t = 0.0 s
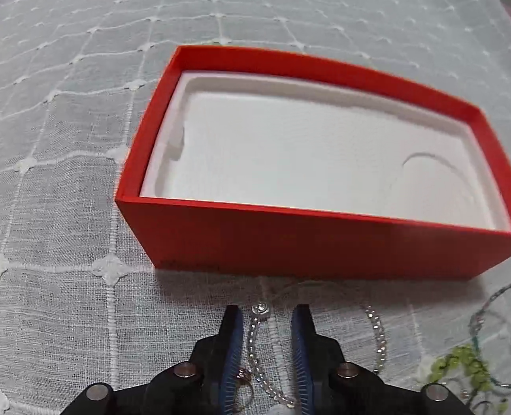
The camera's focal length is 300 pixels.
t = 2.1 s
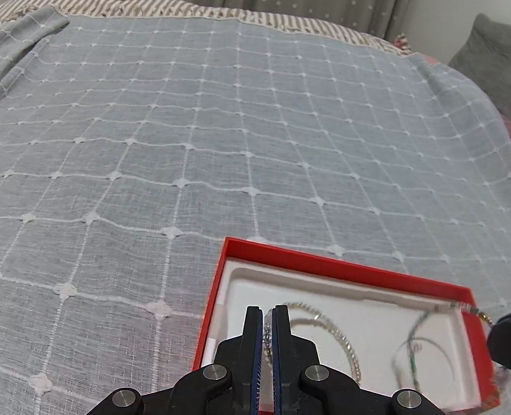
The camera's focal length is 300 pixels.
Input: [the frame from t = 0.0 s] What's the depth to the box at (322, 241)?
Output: Around 101 millimetres.
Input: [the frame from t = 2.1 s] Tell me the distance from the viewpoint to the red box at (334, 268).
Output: Estimated at 171 millimetres.
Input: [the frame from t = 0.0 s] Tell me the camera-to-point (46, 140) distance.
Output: Roughly 165 millimetres.
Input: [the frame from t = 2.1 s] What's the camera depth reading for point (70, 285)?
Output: About 177 millimetres from the camera.
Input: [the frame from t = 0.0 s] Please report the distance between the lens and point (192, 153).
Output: Looks like 122 millimetres.
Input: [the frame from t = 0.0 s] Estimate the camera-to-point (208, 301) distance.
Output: Maybe 124 millimetres.
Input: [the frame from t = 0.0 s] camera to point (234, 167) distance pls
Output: I'd estimate 120 millimetres.
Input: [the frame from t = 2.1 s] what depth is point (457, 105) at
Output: Around 584 millimetres.
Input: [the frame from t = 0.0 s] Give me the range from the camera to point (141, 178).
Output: Close to 100 millimetres.
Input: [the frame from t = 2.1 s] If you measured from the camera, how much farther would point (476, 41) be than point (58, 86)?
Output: Just about 597 millimetres.
